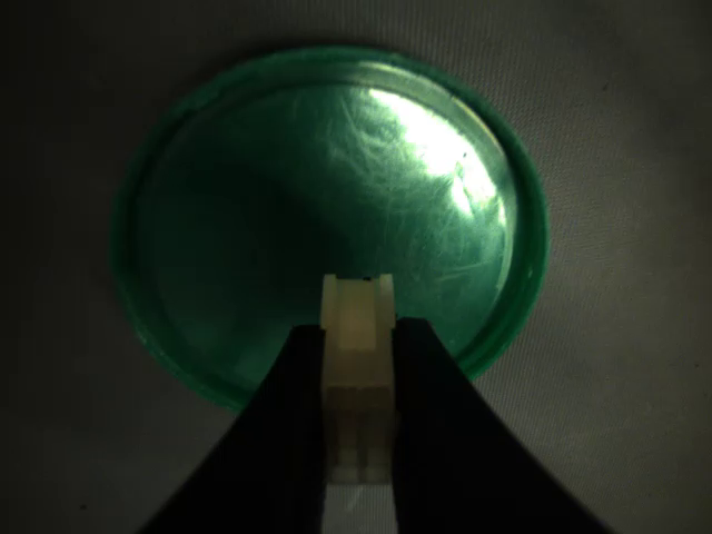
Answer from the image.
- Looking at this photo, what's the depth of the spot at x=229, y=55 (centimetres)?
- 9.5 centimetres
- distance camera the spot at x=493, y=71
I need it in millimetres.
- 106 millimetres
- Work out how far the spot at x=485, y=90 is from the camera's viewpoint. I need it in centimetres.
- 10.6 centimetres
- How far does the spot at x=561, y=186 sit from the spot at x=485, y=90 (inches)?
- 2.3 inches
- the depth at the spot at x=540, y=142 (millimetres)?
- 110 millimetres
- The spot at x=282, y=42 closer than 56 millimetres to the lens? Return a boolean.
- False
